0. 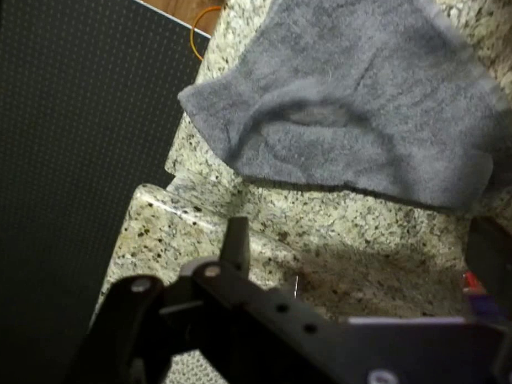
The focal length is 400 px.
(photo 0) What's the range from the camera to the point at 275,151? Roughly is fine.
476mm.
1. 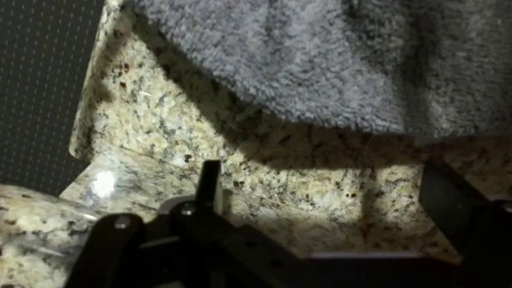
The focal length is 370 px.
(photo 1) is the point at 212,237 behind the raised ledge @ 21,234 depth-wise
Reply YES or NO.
NO.
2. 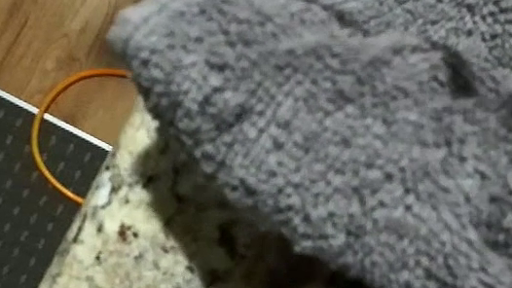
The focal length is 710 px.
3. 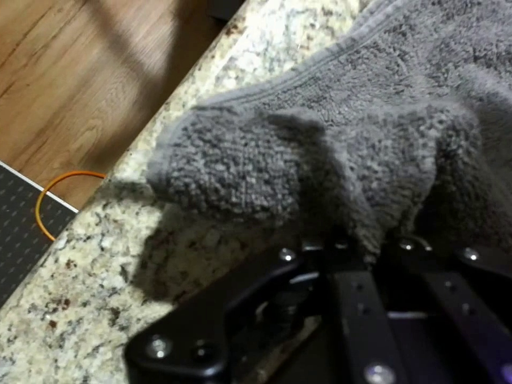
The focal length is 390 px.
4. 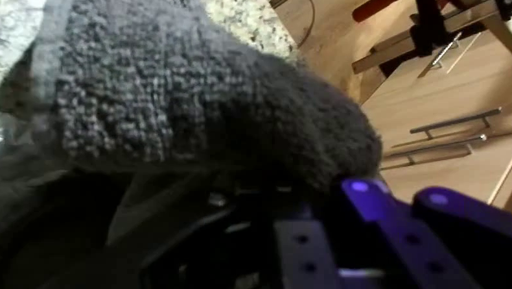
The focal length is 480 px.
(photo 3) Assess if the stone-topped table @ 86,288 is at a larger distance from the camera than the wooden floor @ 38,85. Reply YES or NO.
NO.
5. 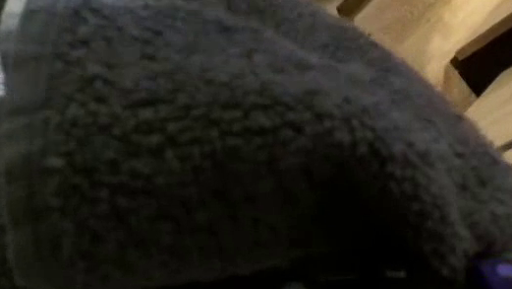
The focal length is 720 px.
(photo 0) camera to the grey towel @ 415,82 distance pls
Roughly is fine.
469mm.
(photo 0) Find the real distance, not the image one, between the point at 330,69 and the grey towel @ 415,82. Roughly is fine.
103mm.
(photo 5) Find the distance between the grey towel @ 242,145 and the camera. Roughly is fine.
116mm.
